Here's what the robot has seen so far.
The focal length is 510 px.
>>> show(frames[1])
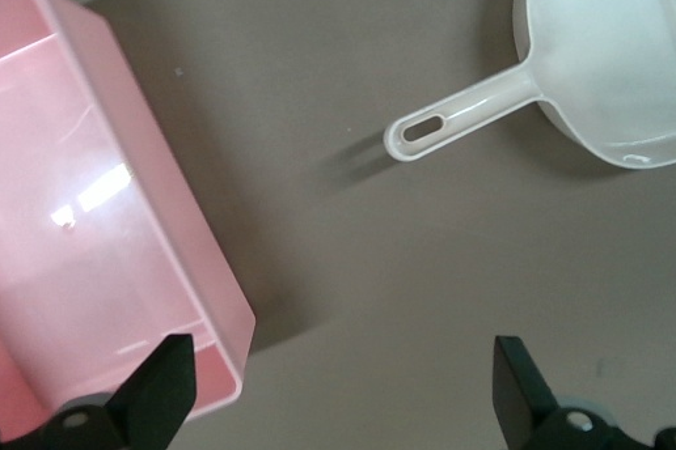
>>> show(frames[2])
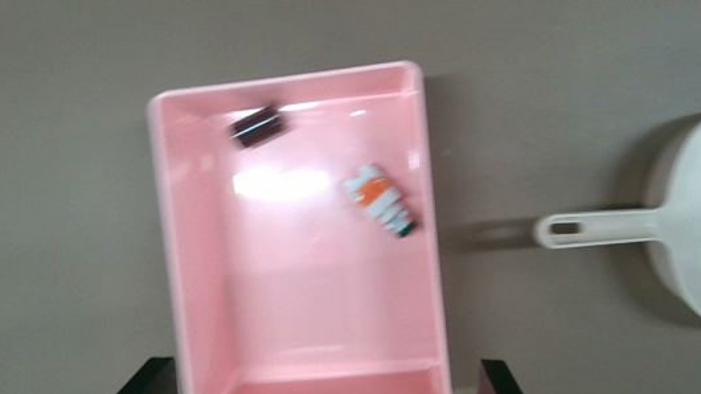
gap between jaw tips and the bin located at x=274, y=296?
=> ~0.412 m
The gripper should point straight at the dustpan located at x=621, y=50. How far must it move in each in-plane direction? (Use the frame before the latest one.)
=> right by 0.217 m, up by 0.143 m
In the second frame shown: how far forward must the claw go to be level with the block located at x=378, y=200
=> ~0.373 m
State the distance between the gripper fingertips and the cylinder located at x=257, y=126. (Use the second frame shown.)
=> ~0.410 m
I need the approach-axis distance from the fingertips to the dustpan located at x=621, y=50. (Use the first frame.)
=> ~0.276 m
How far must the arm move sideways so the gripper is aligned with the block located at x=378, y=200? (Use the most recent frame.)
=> right by 0.029 m
